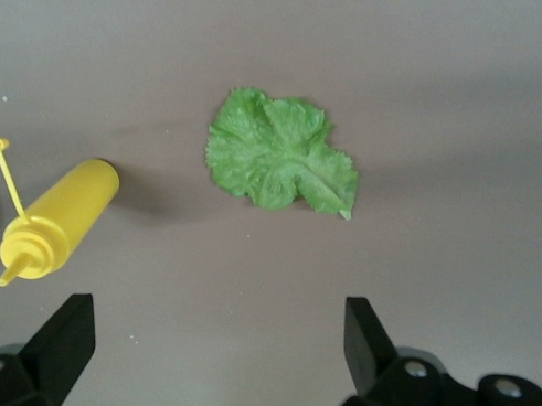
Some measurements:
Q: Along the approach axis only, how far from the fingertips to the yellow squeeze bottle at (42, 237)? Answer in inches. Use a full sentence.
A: The remaining forward travel before the fingers are even with the yellow squeeze bottle at (42, 237) is 5.0 inches.
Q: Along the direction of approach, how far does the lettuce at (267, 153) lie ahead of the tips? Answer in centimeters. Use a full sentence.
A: For the fingertips to be even with the lettuce at (267, 153), the arm must advance 25.4 centimeters.
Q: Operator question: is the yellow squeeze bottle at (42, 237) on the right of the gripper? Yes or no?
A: no
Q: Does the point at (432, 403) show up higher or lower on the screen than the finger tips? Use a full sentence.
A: In the image, the point at (432, 403) appears lower than the finger tips.
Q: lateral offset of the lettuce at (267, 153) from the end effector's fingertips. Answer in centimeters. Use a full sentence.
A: Compared with the fingertips, the lettuce at (267, 153) sits off to the side by 2.8 centimeters right.
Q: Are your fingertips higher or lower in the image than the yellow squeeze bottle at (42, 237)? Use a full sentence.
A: The fingertips are lower in the image.
